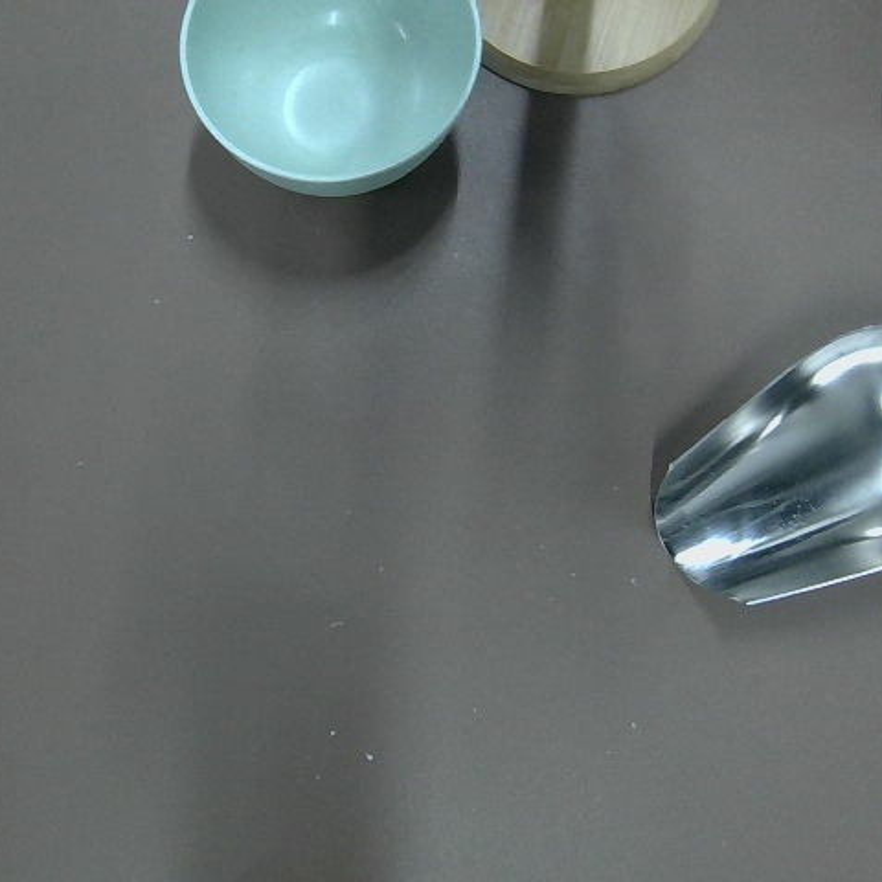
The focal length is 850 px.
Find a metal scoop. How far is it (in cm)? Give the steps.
Pixel: (824, 486)
Edges: (788, 369), (848, 578)
Size in pixels = √((848 − 788)² + (578 − 369)²) = 217 px
Actual size ≈ 9.2 cm
Depth = focal length × actual size ÷ size in pixels = 850 × 9.2 ÷ 217 = 36.0 cm
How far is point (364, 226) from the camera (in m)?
0.418
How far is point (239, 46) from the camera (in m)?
0.404
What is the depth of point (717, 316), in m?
0.403
